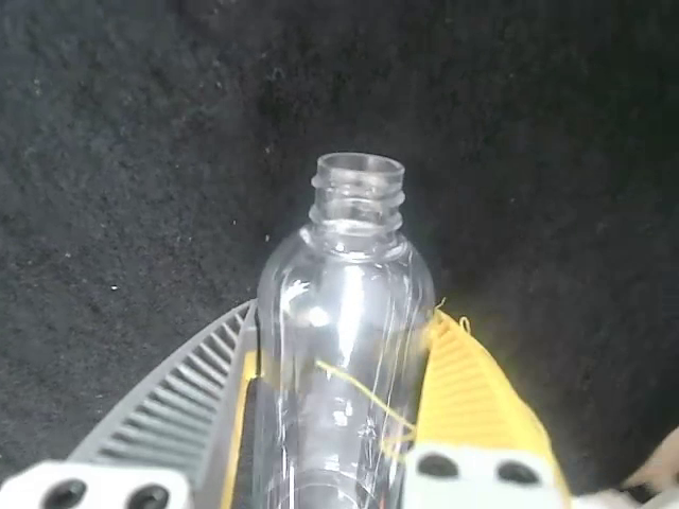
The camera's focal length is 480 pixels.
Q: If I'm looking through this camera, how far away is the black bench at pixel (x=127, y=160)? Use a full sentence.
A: From the viewpoint of this photo, the black bench at pixel (x=127, y=160) is 13 cm away.
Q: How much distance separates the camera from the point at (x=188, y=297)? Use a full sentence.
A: The estimated depth of the point at (x=188, y=297) from the camera is 14 cm.
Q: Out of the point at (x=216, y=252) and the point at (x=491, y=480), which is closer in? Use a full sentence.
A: Of the two, the point at (x=216, y=252) and the point at (x=491, y=480), the one nearest the camera is the point at (x=491, y=480).
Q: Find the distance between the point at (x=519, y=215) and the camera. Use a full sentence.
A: From where the picture was taken, the point at (x=519, y=215) is about 13 cm away.
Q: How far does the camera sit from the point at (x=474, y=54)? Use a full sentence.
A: In camera coordinates, the point at (x=474, y=54) has a depth of 11 cm.
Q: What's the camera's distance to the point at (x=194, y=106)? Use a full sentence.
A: From the lens, the point at (x=194, y=106) is about 12 cm away.
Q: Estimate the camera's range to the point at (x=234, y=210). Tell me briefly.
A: The depth of the point at (x=234, y=210) is 13 cm.
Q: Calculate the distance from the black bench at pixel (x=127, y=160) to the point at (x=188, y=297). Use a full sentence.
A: The straight-line distance between the black bench at pixel (x=127, y=160) and the point at (x=188, y=297) is 4 cm.
